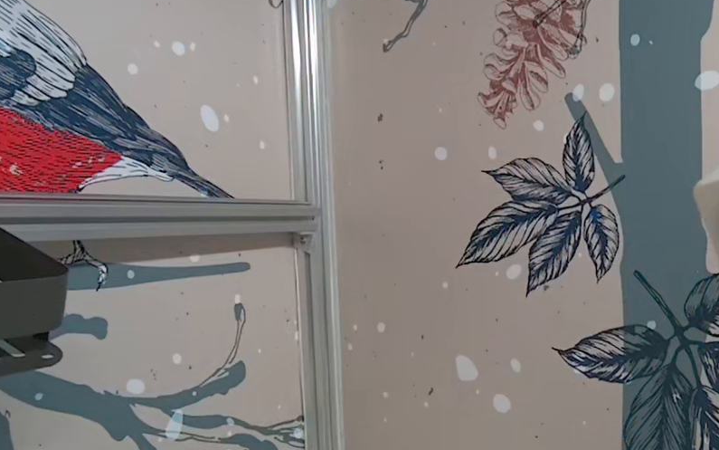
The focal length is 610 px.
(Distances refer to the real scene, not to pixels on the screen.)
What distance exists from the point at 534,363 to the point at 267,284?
35.4 cm

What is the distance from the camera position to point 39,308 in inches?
17.75

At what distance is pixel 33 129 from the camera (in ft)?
2.066

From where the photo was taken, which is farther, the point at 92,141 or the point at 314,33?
the point at 314,33

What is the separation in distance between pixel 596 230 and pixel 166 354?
483 mm

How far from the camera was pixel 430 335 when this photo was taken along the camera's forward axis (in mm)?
779

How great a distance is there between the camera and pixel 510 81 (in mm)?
697

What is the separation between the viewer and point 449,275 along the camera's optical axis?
756 mm

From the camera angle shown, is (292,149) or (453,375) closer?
(453,375)

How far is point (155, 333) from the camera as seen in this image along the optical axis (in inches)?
27.95

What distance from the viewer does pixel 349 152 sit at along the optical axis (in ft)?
2.754

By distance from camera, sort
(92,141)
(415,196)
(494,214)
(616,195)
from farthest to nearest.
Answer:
(415,196), (494,214), (92,141), (616,195)

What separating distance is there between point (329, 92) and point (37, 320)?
19.21 inches

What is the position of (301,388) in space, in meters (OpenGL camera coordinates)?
(-0.073, -0.214, -0.872)

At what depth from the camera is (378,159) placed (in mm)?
812

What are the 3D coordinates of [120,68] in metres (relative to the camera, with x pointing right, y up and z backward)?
(-0.216, 0.134, -0.694)

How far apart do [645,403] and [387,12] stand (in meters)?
0.532

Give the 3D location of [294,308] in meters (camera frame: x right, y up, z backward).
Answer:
(-0.079, -0.108, -0.864)

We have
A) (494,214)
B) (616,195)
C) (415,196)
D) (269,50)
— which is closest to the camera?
(616,195)

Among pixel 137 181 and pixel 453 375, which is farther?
pixel 453 375

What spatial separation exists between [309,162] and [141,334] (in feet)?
0.950

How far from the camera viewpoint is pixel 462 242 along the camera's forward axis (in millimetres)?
743

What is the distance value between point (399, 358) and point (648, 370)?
1.074 ft
